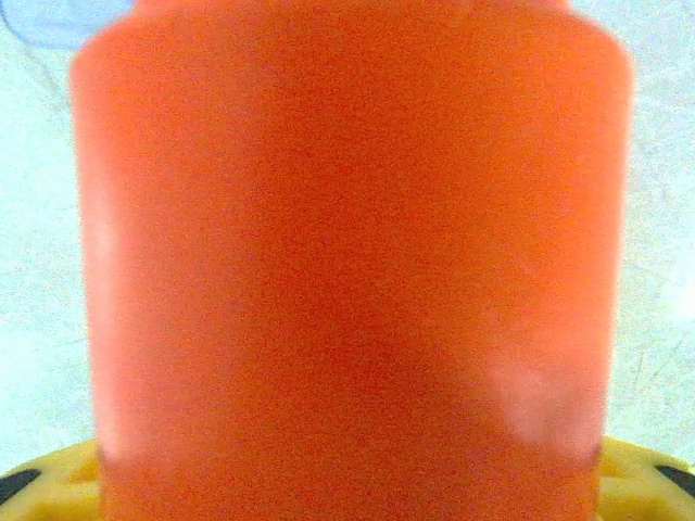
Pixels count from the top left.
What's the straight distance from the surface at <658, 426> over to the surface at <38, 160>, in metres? It's about 0.175 metres.
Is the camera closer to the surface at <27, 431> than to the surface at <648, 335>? no
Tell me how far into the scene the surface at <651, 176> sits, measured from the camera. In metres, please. The surface at <651, 176> sits about 0.086 metres away.
